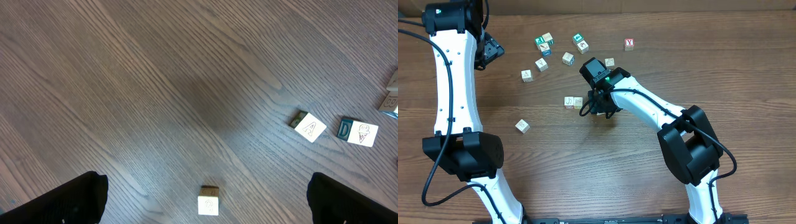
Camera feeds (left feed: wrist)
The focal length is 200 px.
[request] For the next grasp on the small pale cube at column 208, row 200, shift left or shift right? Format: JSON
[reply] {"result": "right"}
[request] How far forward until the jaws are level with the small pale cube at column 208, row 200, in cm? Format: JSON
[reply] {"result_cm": 14.3}
